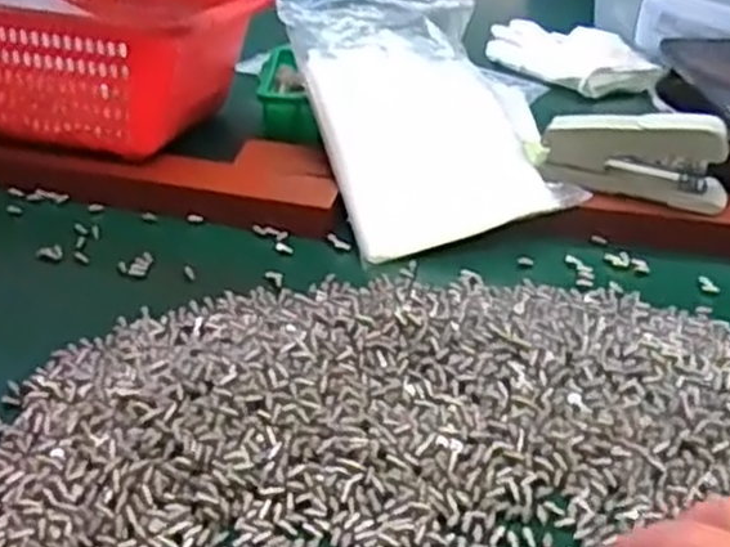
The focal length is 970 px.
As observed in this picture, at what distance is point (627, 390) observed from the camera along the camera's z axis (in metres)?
0.492

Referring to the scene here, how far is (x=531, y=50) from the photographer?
0.913 m

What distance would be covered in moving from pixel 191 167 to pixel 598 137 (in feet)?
0.911

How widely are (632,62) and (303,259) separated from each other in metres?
0.431

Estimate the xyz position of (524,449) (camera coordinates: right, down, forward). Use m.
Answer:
(0.076, 0.084, 0.469)

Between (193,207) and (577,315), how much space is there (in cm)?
26.3

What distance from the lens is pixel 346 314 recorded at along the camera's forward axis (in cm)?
53.4

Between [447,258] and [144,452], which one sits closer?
[144,452]

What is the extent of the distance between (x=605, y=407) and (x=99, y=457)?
0.244 meters

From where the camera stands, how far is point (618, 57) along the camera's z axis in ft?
2.936

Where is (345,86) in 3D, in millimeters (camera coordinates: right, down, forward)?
(-14, -133, 690)

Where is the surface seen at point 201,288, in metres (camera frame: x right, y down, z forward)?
(-0.098, 0.009, 0.583)

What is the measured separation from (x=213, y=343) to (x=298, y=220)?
0.157m

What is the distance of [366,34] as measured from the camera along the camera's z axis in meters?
0.714

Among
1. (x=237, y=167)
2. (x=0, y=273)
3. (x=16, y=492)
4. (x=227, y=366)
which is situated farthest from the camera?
(x=237, y=167)

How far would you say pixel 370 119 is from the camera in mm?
674

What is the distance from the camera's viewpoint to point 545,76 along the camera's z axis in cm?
87.5

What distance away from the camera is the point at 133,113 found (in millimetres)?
637

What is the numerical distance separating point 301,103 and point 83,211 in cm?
17.4

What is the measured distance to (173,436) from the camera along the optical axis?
44.5 cm

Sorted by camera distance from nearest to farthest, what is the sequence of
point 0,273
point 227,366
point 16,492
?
point 16,492
point 227,366
point 0,273

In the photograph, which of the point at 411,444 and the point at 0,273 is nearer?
the point at 411,444

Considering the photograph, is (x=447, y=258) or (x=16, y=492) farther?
(x=447, y=258)
